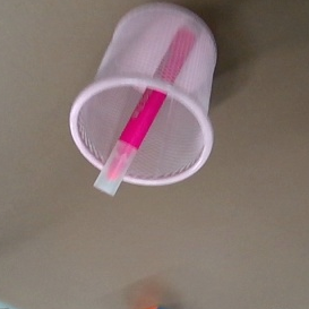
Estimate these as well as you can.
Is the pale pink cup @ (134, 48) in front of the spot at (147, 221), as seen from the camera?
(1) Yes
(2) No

(1) Yes

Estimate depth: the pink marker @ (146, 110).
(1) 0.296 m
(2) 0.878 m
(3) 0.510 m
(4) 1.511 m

(1) 0.296 m

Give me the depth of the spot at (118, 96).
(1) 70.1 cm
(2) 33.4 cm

(2) 33.4 cm

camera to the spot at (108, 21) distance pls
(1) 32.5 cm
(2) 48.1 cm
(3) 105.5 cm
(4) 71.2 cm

(1) 32.5 cm

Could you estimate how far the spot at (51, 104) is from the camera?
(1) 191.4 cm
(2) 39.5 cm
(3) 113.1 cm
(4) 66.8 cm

(2) 39.5 cm

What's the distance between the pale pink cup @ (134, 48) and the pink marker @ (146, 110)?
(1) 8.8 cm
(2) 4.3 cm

(2) 4.3 cm

